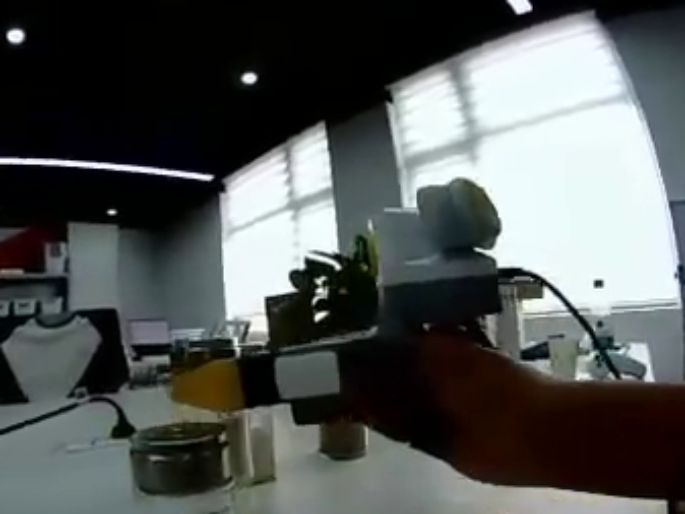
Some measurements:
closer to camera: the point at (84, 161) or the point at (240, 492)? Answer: point at (240, 492)
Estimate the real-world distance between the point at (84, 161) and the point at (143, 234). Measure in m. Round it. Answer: 2.0
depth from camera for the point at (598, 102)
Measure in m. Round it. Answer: 2.0
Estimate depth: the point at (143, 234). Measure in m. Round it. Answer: 5.1
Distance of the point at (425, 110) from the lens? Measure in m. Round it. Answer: 2.9
